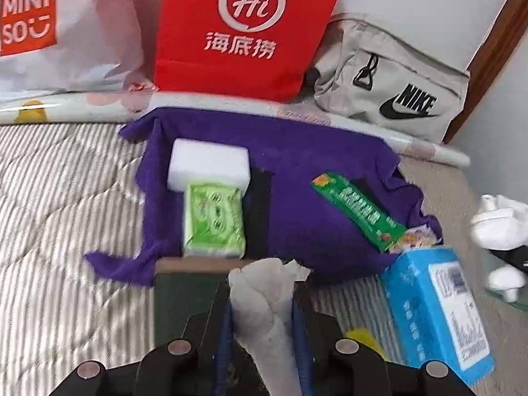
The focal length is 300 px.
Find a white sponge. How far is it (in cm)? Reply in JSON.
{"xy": [196, 162], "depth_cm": 28.8}
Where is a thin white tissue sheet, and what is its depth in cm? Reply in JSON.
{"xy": [261, 288], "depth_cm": 12.0}
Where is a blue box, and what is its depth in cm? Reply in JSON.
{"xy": [434, 312], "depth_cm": 23.7}
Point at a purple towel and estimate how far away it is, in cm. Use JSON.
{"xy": [310, 230], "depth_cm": 32.1}
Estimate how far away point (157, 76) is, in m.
0.378
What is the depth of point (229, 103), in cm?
35.7
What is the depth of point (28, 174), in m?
0.258
